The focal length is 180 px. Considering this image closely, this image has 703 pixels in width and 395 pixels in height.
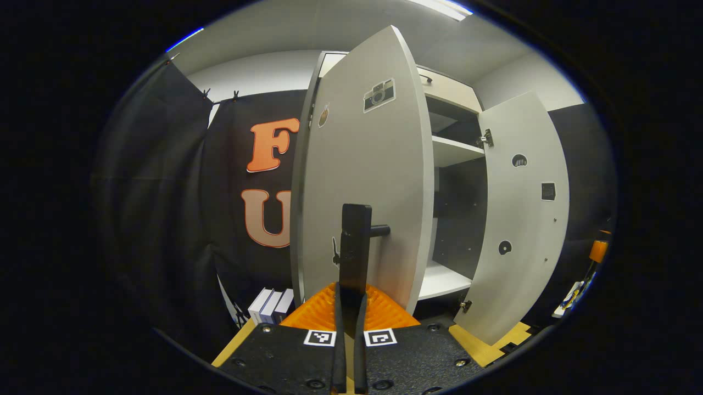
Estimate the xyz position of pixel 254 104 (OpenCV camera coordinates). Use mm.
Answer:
(-189, -214, 257)

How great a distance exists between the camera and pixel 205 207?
0.225m

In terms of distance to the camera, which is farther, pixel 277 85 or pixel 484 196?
pixel 277 85

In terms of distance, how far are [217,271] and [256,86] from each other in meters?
0.432

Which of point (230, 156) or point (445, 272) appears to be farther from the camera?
point (230, 156)

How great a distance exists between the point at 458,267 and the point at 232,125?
17.23 inches

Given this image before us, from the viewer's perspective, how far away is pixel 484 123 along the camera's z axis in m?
0.122

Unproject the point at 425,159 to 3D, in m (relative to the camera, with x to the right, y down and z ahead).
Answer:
(0.036, -0.023, 0.077)

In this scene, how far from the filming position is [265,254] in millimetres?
251

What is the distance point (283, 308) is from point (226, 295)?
0.231 meters

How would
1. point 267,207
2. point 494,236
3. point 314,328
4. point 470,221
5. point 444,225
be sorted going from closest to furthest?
point 314,328 < point 494,236 < point 470,221 < point 444,225 < point 267,207

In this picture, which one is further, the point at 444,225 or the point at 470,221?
the point at 444,225

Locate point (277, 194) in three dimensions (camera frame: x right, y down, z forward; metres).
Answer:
(-0.114, -0.011, 0.256)

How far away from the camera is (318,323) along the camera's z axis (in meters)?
0.069

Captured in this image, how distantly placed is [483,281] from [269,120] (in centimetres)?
39.8

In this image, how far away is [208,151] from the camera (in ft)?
0.760

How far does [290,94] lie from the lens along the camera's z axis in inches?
10.70

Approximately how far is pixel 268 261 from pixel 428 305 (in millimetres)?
252

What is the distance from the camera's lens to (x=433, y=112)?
158 mm

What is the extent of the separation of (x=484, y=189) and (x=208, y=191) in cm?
38.8

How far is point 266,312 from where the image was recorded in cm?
11.2

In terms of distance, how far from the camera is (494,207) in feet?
0.397

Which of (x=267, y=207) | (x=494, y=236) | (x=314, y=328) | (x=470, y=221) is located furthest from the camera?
(x=267, y=207)
